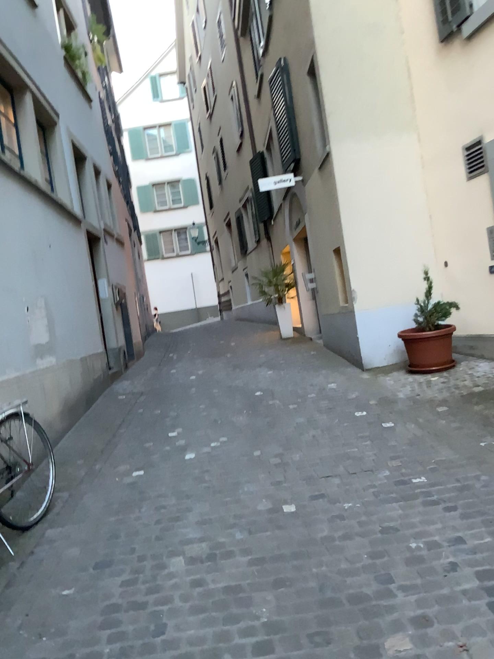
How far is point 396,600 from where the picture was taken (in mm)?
2139

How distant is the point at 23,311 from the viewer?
14.8 feet

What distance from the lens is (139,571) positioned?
8.59ft

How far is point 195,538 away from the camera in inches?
114

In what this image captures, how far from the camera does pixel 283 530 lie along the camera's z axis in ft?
9.30

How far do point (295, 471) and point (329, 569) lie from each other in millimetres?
1234

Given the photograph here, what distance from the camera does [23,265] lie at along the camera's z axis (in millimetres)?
4586

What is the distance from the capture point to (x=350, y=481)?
3348mm

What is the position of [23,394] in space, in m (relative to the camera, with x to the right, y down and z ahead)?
(-1.81, 0.58, 4.45)

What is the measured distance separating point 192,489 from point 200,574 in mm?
1078

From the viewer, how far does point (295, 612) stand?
2.15 meters

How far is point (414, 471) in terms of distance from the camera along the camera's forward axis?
3.36 meters

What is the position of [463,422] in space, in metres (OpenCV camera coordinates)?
(1.63, 0.75, 4.11)

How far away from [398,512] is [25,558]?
1985 millimetres

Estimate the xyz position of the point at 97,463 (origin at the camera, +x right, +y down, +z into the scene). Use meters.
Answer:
(-1.20, 1.14, 4.42)

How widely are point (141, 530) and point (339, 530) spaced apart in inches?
43.6
